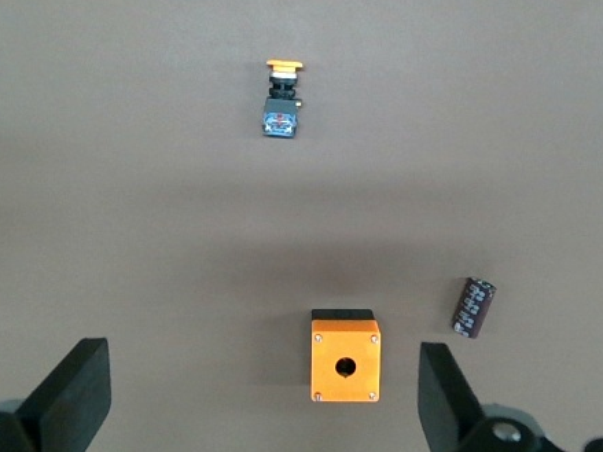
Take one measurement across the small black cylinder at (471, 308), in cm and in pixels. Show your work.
Real size ≈ 6.7 cm
Opposite edges: (461, 335), (483, 280)
Apparent size = √((483 − 461)² + (335 − 280)²) = 59 px
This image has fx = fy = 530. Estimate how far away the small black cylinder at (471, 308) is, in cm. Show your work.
Depth = focal length × real size ÷ apparent size = 530 × 6.7 ÷ 59 = 60.2 cm
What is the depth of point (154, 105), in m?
0.584
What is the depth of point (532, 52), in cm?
57.8
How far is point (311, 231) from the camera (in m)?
0.602
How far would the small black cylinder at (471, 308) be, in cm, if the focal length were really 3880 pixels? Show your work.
Depth = focal length × real size ÷ apparent size = 3880 × 6.7 ÷ 59 = 440.6 cm
